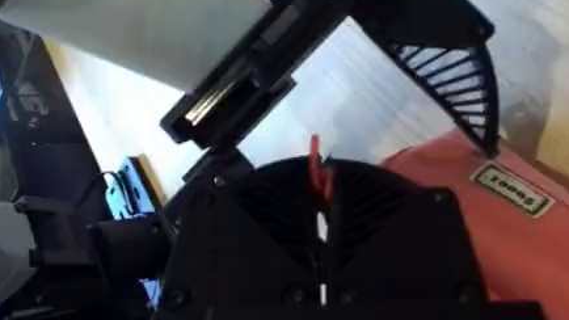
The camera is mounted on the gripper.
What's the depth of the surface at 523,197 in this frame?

About 8.9 inches.

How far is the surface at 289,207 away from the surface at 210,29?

About 3.3 inches.

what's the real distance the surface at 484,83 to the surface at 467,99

About 0.6 inches.

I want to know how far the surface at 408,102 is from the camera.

About 12.7 inches.

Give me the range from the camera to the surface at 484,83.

About 8.4 inches.

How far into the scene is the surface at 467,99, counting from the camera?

About 9.0 inches.

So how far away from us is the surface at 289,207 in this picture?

About 6.0 inches.

